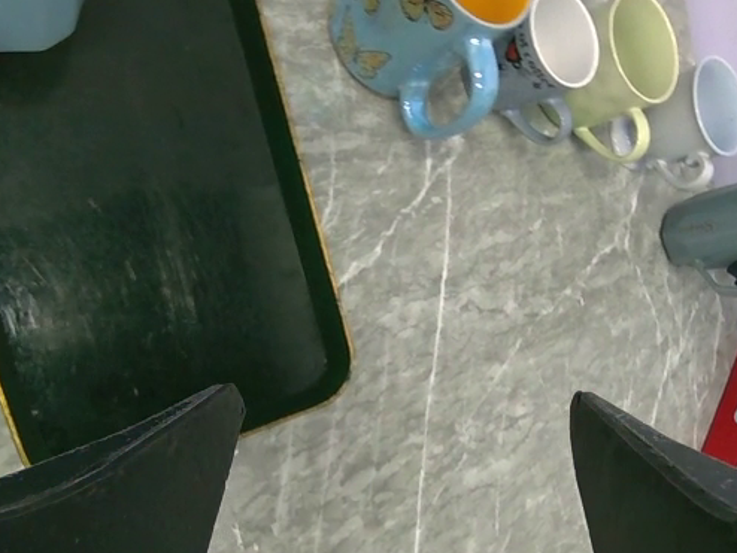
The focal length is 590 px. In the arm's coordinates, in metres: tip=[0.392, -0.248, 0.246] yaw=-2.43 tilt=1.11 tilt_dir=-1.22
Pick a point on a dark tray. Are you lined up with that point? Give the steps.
Dark tray: at (140, 264)
Going straight down, the gripper lands at: (187, 395)
Offset right in the image: about -0.030 m
Offset up in the image: about 0.071 m
Image right, in the arm's axes = (cos(yaw), sin(yaw)) = (cos(-2.43), sin(-2.43)) = (-0.757, -0.653)
Image up, in the arm's axes = (-sin(yaw), cos(yaw)) = (0.653, -0.757)
Move = offset right * image right + offset up * image up = -0.030 * (-0.757, -0.653) + 0.071 * (0.653, -0.757) = (0.069, -0.034) m
Target = tip + move = (0.392, -0.248) + (0.069, -0.034) = (0.461, -0.282) m
Distance to move = sqrt(0.069^2 + (-0.034)^2) = 0.077 m
Lined up (within 0.02 m)? 0.077 >= 0.02, so no
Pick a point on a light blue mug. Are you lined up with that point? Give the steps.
Light blue mug: at (403, 26)
Going straight down, the gripper lands at: (187, 395)
Offset right in the image: about 0.088 m
Offset up in the image: about 0.217 m
Image right, in the arm's axes = (cos(yaw), sin(yaw)) = (cos(-2.43), sin(-2.43)) = (-0.757, -0.653)
Image up, in the arm's axes = (-sin(yaw), cos(yaw)) = (0.653, -0.757)
Move = offset right * image right + offset up * image up = 0.088 * (-0.757, -0.653) + 0.217 * (0.653, -0.757) = (0.075, -0.222) m
Target = tip + move = (0.392, -0.248) + (0.075, -0.222) = (0.467, -0.470) m
Distance to move = sqrt(0.075^2 + (-0.222)^2) = 0.234 m
Lined up (within 0.02 m)? 0.234 >= 0.02, so no
